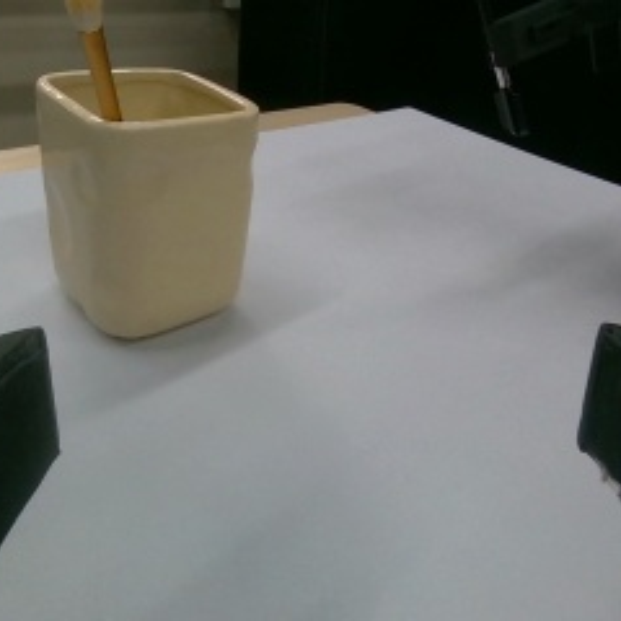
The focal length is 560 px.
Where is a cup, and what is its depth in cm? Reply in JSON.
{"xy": [148, 174], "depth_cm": 22.5}
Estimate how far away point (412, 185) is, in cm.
49.2
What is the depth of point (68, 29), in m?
1.412
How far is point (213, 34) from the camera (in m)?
1.713
